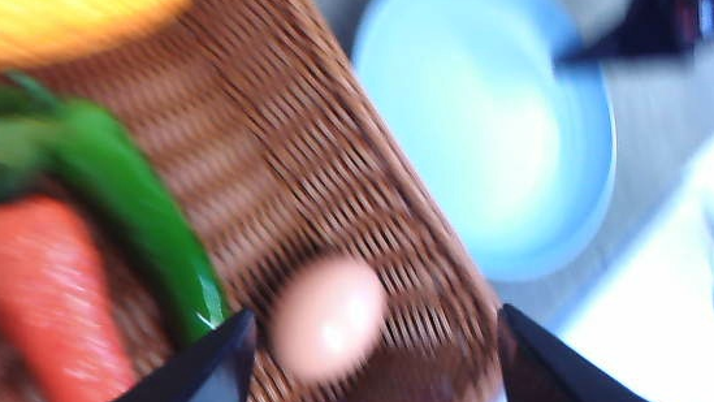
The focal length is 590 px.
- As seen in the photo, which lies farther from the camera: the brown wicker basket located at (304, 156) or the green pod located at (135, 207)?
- I think the brown wicker basket.
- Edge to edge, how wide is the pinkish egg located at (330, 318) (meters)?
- Close to 0.057 m.
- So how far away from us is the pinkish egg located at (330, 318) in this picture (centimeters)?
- That's 25.0 cm.
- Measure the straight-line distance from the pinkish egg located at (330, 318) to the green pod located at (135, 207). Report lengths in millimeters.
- 90 mm or so.
